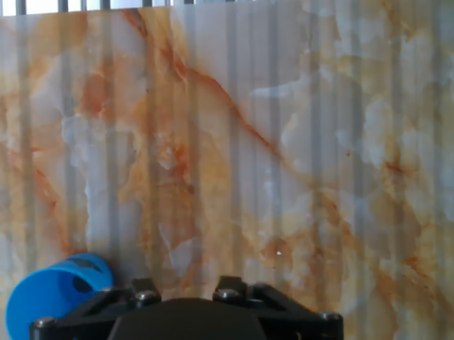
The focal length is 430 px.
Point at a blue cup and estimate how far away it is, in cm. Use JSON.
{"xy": [59, 295], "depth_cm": 39.8}
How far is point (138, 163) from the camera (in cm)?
41.1
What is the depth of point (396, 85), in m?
0.417
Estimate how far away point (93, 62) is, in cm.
40.8
